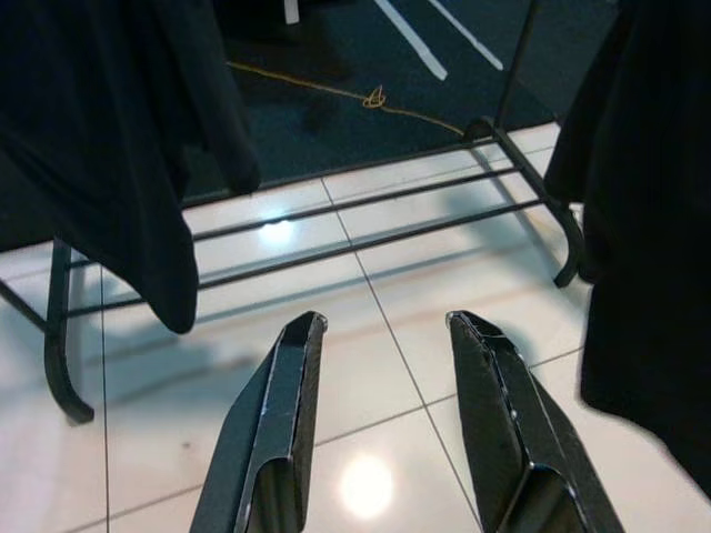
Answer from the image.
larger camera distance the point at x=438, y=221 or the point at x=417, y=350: the point at x=438, y=221
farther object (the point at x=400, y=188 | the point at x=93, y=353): the point at x=400, y=188
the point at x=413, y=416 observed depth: 83 cm
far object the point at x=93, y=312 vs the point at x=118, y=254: the point at x=93, y=312
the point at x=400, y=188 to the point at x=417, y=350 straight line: 44 cm
